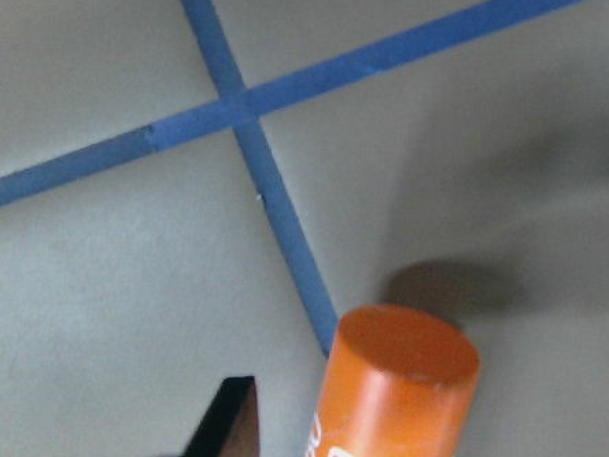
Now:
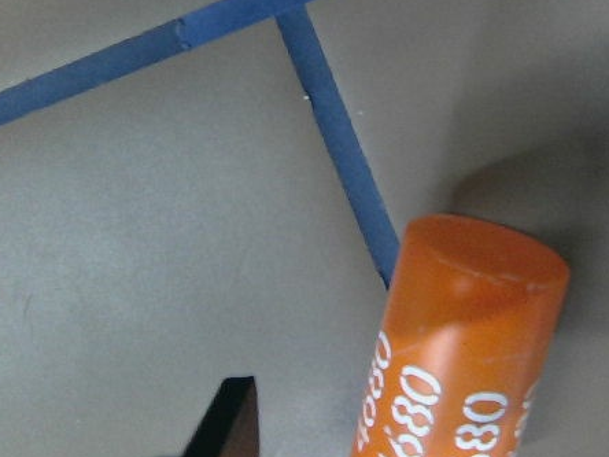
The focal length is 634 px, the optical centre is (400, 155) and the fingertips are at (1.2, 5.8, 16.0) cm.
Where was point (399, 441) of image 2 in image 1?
out of view
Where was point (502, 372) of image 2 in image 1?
[415, 456]
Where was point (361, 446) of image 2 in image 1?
out of view
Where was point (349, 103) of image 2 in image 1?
[296, 204]
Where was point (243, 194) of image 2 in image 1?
[203, 278]
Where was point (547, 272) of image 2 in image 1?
[459, 370]
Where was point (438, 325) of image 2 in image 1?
[360, 417]
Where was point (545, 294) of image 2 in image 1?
[454, 391]
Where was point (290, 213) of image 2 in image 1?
[244, 296]
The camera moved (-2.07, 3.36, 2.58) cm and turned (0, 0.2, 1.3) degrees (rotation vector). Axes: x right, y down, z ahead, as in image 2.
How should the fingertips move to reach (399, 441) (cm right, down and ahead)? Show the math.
Same point in image 1: out of view, so can't triangulate
Depth by eye ≈ 16.9 cm
Right of the camera = (x - centre x) * depth / focal length = (399 - 400) * 16.9 / 634 = 0.0 cm
Down from the camera = (y - centre y) * depth / focal length = (441 - 155) * 16.9 / 634 = 7.6 cm
From the fingertips = (right, down, depth) - fingertips = (0.0, 7.6, 16.9) - (1.2, 5.8, 16.0) = (-1.2, 1.8, 0.9) cm
Would closing now pinch that exact spot? no
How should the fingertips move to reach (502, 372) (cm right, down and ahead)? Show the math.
Same point in image 1: (415, 456)
Lens distortion: small
With the camera's turn undone = (415, 456) rotated by (0, -0.2, -1.3) degrees = (420, 456)
Parallax in y = 456 - 372 = 84 px
Pixels from centre = 456 - 155 = 301 px
Depth = (focal length * move down - pixels from centre * move ahead) / parallax = (634 * 3.36 - 301 * 2.58) / 84 = (2130.24 - 776.58) / 84 = 1353.66 / 84 = 16.1 cm
Right of the camera = (x - centre x) * depth / focal length = (502 - 400) * 16.1 / 634 = 2.6 cm
Down from the camera = (y - centre y) * depth / focal length = (372 - 155) * 16.1 / 634 = 5.5 cm
From the fingertips = (right, down, depth) - fingertips = (2.6, 5.5, 16.1) - (1.2, 5.8, 16.0) = (1.4, -0.3, 0.1) cm
Would closing now pinch that exact spot? yes
